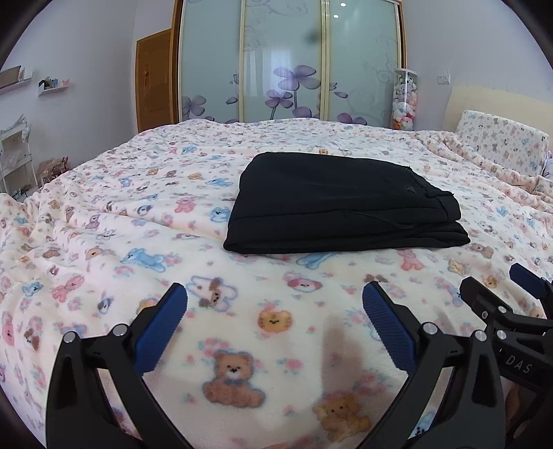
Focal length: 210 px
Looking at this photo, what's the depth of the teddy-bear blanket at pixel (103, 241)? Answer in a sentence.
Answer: Looking through the camera, the teddy-bear blanket at pixel (103, 241) is about 0.197 m away.
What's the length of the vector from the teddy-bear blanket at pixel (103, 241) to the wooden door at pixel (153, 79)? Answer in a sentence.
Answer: The vector from the teddy-bear blanket at pixel (103, 241) to the wooden door at pixel (153, 79) has a length of 3.231 m.
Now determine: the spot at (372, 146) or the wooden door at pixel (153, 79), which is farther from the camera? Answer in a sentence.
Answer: Of the spot at (372, 146) and the wooden door at pixel (153, 79), the one farther from the camera is the wooden door at pixel (153, 79).
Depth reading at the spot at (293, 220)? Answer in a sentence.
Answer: The spot at (293, 220) lies at roughly 0.209 m from the camera.
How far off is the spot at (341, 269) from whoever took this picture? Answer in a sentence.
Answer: Measured from the camera, the spot at (341, 269) is 0.188 m away.
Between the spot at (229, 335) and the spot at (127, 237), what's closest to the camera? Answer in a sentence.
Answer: When the spot at (229, 335) and the spot at (127, 237) are compared by distance to the camera, the closer is the spot at (229, 335).
